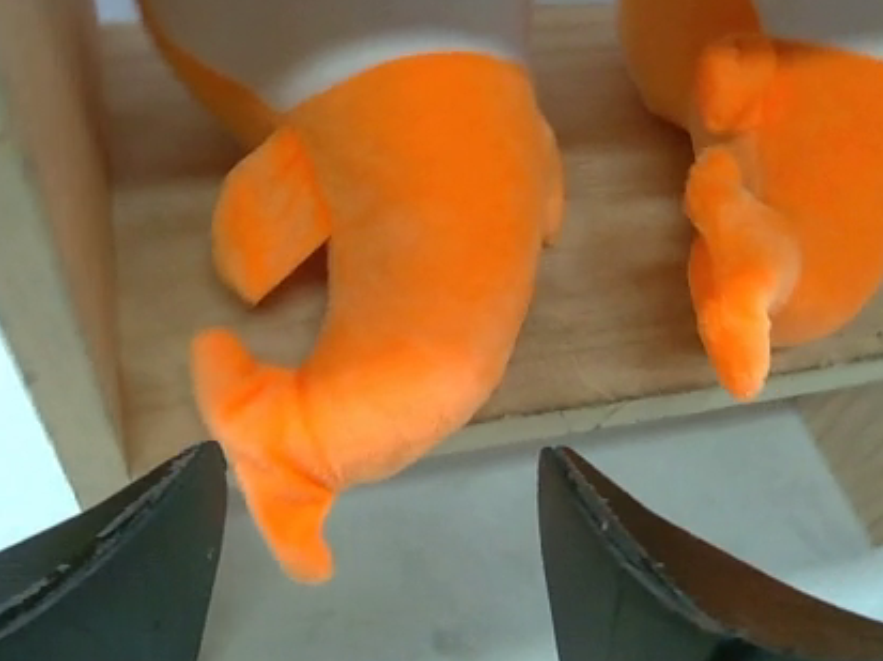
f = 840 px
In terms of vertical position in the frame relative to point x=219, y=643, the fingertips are further up.
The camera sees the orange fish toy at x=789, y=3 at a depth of 0.251 metres.
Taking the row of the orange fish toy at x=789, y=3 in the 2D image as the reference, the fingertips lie below it.
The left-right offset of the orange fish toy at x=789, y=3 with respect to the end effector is 0.116 metres right.
